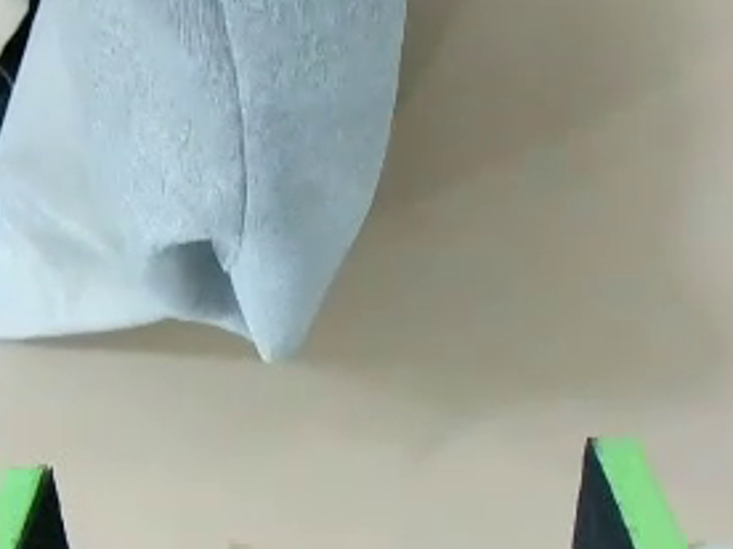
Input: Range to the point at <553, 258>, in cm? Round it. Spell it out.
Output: forty-two centimetres
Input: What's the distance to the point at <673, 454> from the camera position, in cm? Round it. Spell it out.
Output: thirty-eight centimetres
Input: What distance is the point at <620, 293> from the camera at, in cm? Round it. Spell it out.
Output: forty centimetres
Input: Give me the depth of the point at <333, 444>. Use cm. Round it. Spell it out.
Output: forty-four centimetres
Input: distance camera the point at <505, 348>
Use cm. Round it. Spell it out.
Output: forty-two centimetres
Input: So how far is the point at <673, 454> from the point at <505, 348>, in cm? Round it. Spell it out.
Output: nine centimetres
